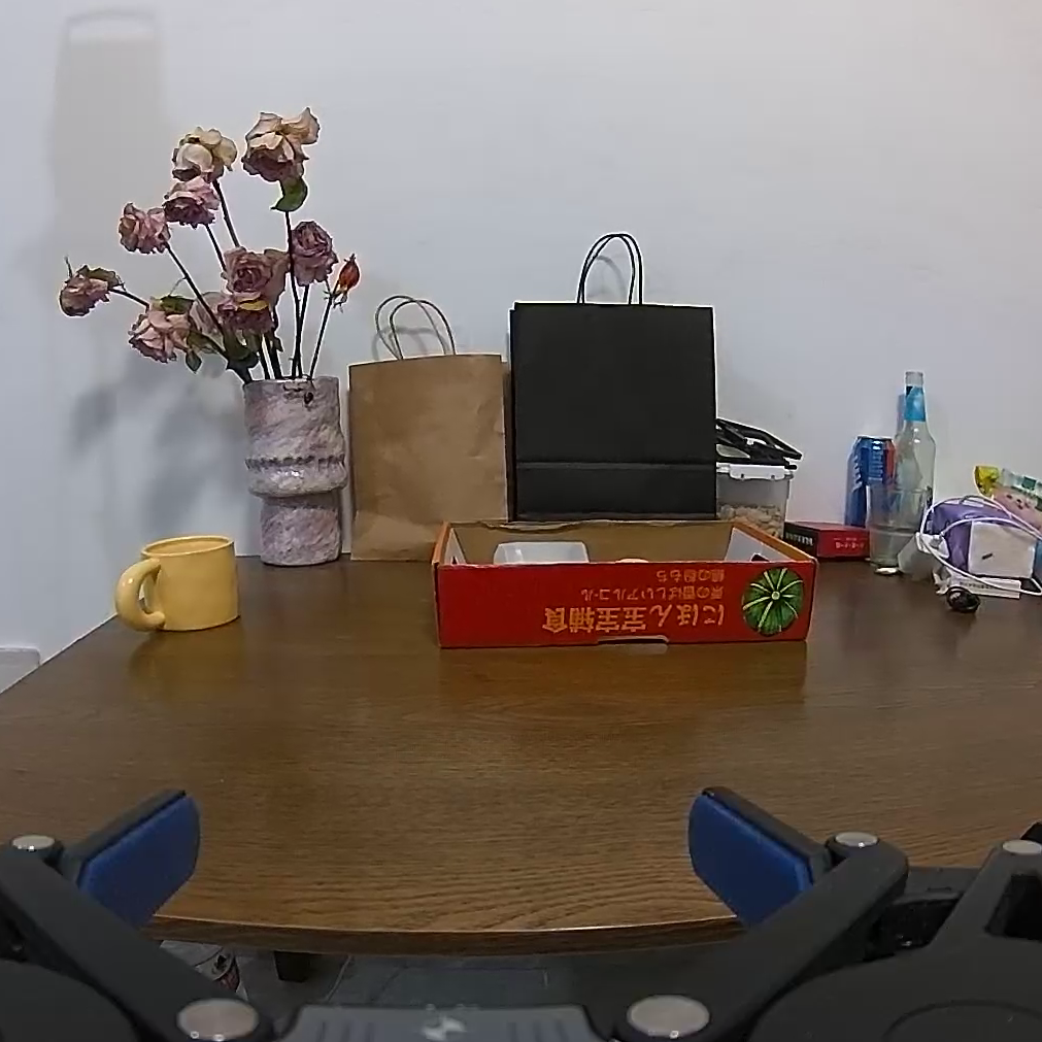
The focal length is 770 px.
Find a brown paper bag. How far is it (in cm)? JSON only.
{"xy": [426, 455], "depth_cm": 97.4}
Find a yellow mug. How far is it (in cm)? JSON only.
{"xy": [183, 583], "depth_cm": 69.1}
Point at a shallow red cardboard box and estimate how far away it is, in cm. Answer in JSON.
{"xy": [624, 606], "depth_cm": 61.6}
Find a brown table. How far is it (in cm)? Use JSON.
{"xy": [503, 733], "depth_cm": 47.6}
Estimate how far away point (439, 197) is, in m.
0.94
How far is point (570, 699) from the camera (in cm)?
52.2
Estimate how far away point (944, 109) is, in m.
0.83
